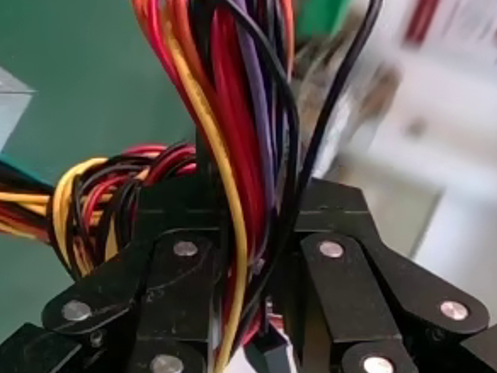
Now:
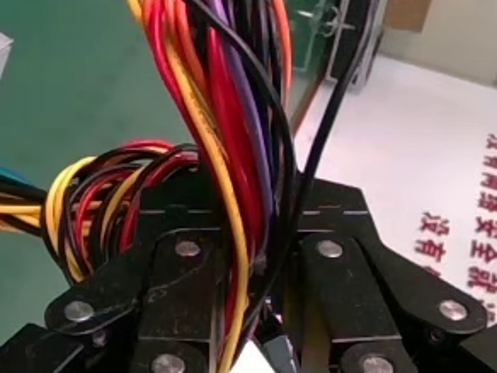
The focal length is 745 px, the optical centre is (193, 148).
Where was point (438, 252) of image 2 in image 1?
out of view
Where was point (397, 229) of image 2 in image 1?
out of view
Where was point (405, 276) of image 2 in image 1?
on the gripper
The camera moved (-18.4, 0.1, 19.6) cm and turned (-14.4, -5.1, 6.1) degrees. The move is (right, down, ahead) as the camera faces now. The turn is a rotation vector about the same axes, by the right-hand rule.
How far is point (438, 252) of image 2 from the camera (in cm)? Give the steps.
Same point in image 1: out of view, so can't triangulate
Estimated depth ~ 628.7 cm
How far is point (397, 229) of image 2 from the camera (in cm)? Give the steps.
Same point in image 1: out of view, so can't triangulate
Estimated depth ~ 645.5 cm
